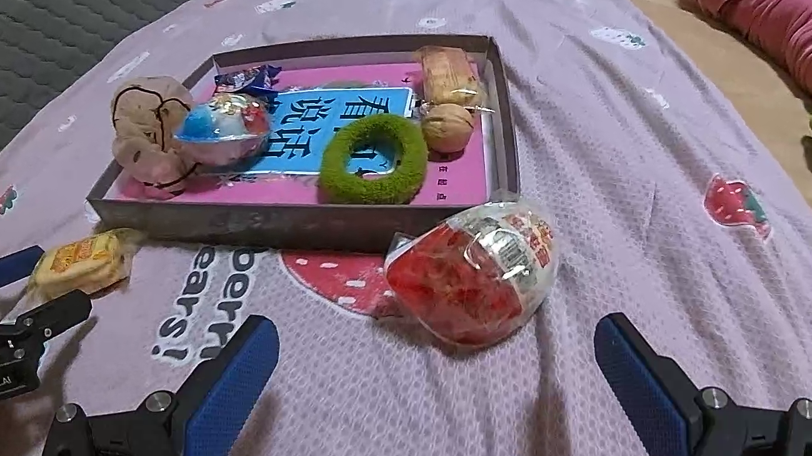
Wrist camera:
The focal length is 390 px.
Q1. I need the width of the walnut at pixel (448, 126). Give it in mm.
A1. About 35mm.

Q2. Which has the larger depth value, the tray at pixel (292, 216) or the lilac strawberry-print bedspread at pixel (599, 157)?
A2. The lilac strawberry-print bedspread.

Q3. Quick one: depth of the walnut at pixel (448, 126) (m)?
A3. About 0.238m.

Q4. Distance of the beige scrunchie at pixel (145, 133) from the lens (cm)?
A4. About 23.3cm.

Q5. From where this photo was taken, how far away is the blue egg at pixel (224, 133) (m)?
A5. About 0.222m.

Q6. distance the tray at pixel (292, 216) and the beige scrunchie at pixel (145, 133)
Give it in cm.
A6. About 17.2cm.

